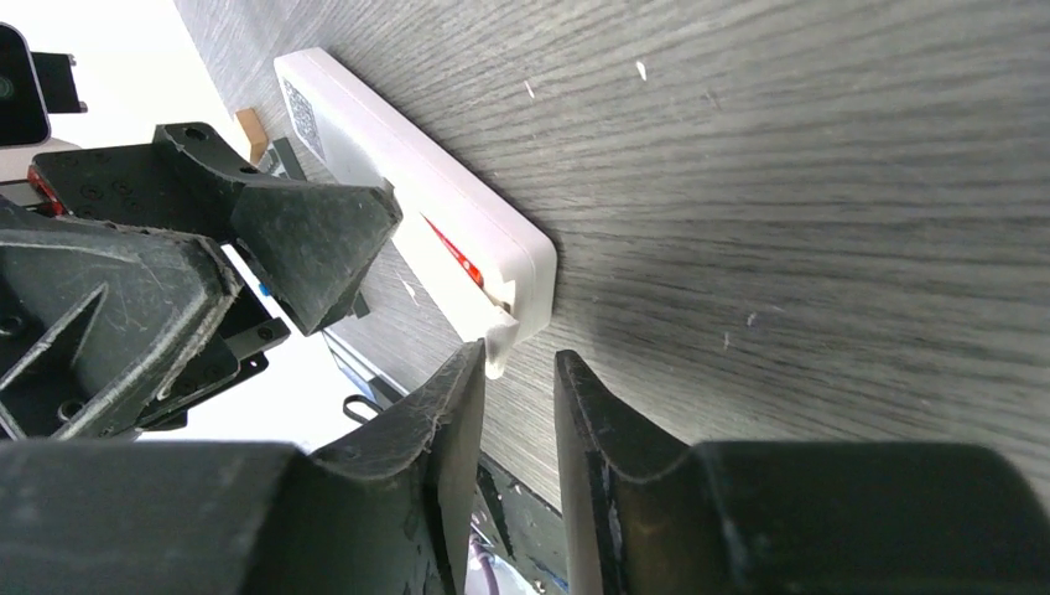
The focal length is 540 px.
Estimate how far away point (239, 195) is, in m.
0.187
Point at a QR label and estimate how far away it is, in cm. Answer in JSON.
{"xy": [303, 123], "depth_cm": 20.9}
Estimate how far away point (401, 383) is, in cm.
39.6
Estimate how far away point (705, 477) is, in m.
0.037
